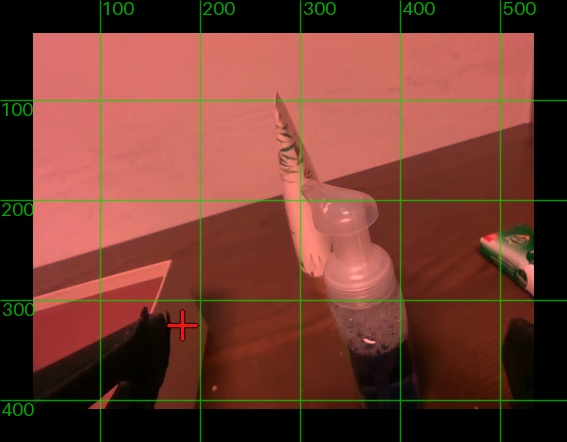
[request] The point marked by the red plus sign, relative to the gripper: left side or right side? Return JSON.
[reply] {"estimate": "left"}
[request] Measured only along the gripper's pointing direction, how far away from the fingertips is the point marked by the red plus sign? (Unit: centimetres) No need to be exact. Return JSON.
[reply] {"estimate_cm": 16}
